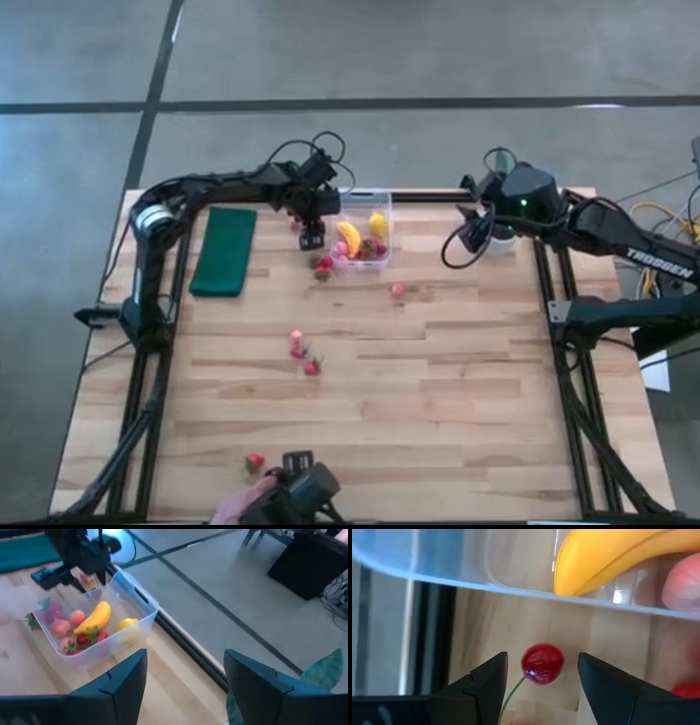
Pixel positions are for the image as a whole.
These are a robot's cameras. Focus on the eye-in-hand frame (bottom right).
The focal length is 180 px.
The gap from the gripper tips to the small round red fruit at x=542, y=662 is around 9 millimeters.
